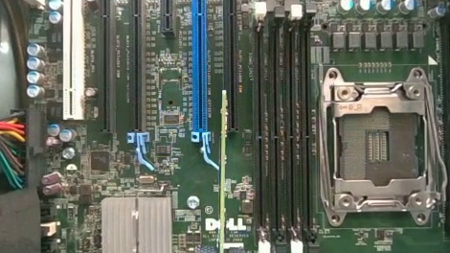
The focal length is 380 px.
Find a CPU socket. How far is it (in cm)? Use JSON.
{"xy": [378, 142], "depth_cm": 24.5}
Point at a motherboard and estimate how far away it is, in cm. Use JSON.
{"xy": [333, 52], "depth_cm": 24.9}
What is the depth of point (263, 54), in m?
0.25
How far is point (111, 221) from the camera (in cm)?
24.5
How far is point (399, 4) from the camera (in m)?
0.25
